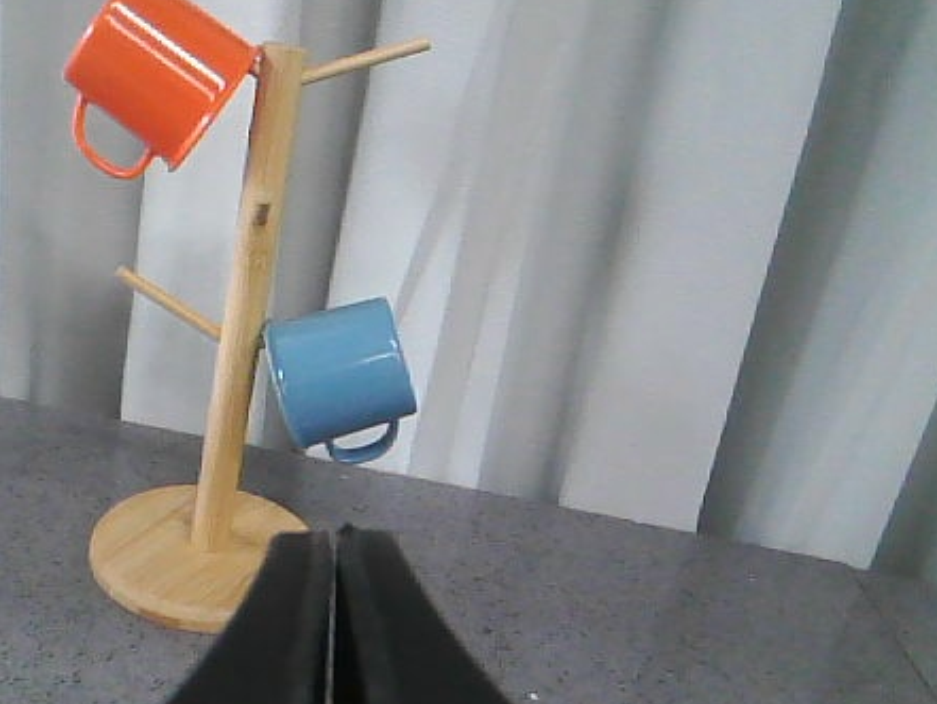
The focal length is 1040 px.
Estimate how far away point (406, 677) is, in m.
0.081
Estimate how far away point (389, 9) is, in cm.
63.2
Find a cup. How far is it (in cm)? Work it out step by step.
Pixel: (154, 60)
Endpoints: (81, 38), (205, 128)
Size in the image = √((205 - 81)² + (128 - 38)²) = 153 px
Actual size ≈ 6.7 cm
Depth = focal length × actual size / size in the image = 1040 × 6.7 / 153 = 45.5 cm
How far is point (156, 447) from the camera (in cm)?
71.1
